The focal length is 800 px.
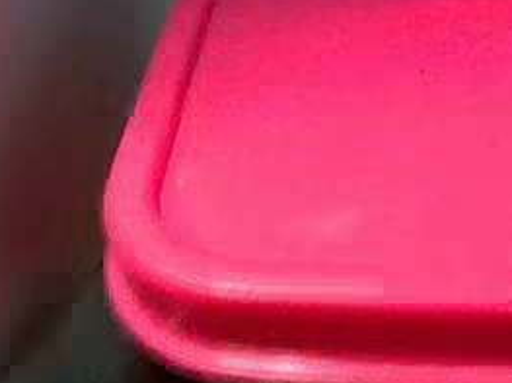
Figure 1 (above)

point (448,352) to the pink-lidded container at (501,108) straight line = 0.024 meters
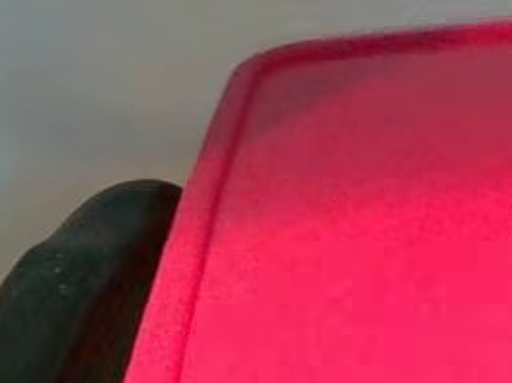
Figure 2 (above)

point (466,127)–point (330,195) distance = 0.018 meters
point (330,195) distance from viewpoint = 0.074 meters
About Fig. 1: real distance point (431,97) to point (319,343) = 0.025 meters
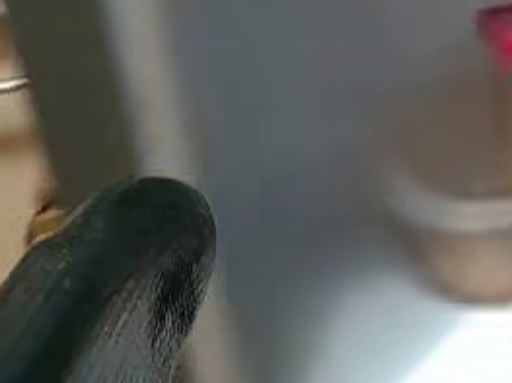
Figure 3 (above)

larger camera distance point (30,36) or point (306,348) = point (306,348)
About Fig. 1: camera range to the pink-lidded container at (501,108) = 0.068 meters
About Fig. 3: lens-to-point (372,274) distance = 0.376 meters
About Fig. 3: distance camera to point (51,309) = 0.071 meters
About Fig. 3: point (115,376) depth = 0.075 meters
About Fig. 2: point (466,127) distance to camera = 0.082 meters
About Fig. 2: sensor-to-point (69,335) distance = 0.068 meters
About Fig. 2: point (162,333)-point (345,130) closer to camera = point (162,333)
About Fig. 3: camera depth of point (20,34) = 0.188 meters
